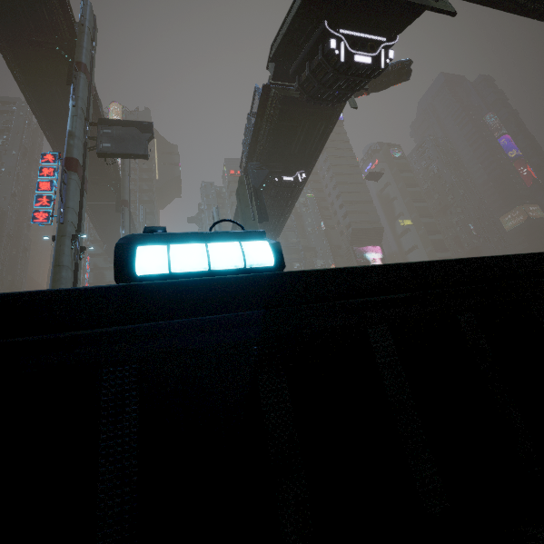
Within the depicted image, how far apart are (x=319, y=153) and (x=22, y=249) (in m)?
68.7

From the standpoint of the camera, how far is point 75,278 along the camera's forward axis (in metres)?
15.5

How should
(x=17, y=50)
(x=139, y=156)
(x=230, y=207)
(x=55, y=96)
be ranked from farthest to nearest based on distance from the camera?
(x=230, y=207) → (x=55, y=96) → (x=17, y=50) → (x=139, y=156)

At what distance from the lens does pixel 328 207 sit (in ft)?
258

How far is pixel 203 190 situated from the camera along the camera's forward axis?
6642 cm

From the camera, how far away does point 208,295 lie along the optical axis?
7.26ft

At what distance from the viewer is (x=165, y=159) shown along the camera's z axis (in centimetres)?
7353

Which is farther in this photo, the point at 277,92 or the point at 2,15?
the point at 2,15

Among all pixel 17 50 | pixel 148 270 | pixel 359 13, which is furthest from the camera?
pixel 17 50

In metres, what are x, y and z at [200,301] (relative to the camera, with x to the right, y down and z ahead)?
(-0.54, 0.22, 2.18)

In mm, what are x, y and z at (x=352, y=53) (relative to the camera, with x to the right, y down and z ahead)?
(3543, -9619, 12772)

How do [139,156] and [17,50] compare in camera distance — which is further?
[17,50]

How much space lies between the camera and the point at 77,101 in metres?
19.2

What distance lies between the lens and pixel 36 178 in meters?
70.8

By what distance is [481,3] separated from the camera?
12.7 metres

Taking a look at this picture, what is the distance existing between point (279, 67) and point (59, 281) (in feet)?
54.4

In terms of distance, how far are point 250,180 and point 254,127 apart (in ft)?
11.7

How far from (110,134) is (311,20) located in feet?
50.1

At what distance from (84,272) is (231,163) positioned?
131 ft

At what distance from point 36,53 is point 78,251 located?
19.3 meters

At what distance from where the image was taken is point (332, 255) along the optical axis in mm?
72534

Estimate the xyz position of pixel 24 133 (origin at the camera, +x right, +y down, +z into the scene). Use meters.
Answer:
(-55.76, -31.40, 65.47)

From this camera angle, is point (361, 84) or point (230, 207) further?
point (230, 207)
